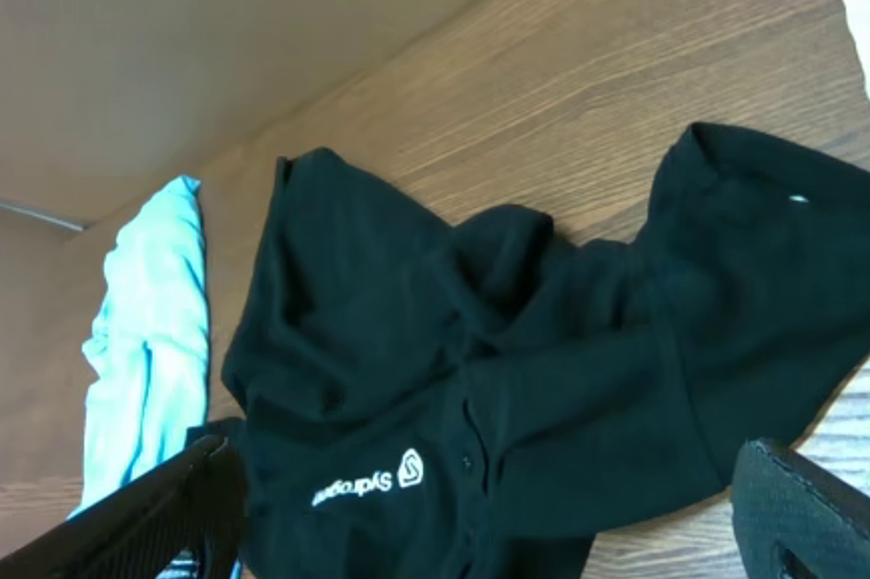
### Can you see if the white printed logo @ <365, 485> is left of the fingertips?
Yes.

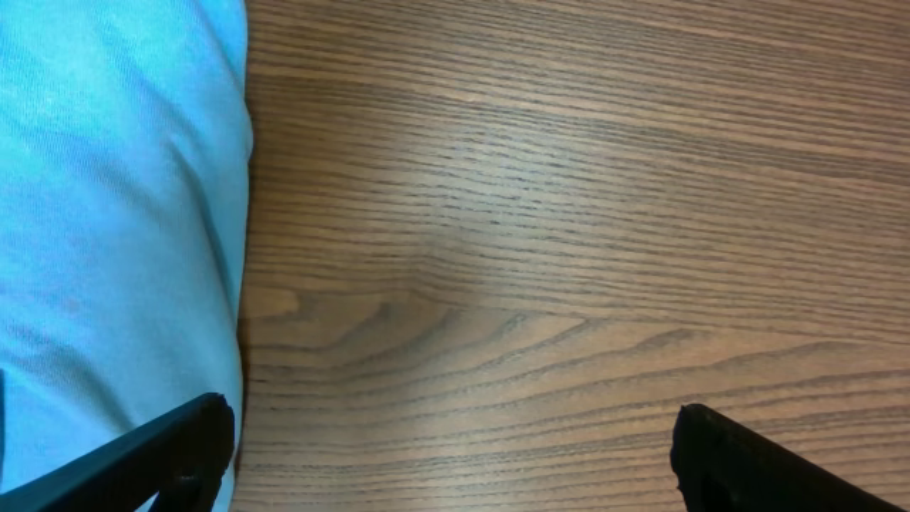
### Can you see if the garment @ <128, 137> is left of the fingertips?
Yes.

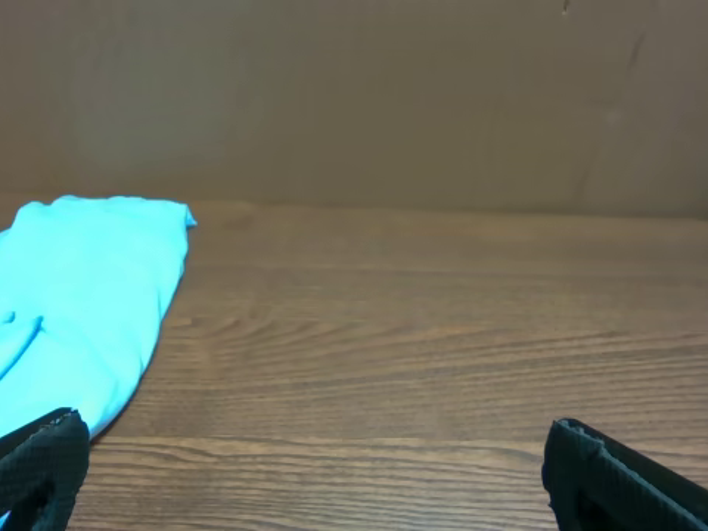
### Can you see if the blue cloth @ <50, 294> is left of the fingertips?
Yes.

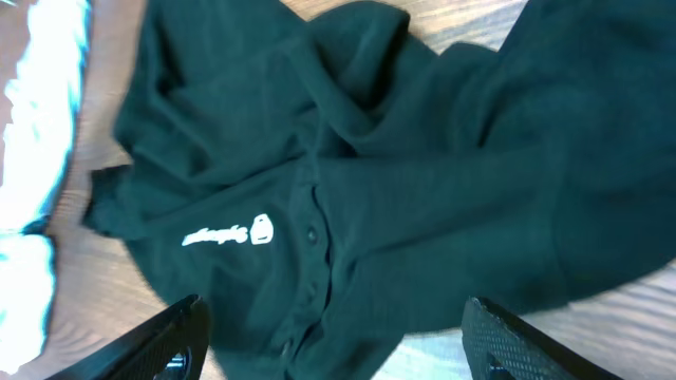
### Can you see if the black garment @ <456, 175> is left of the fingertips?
No.

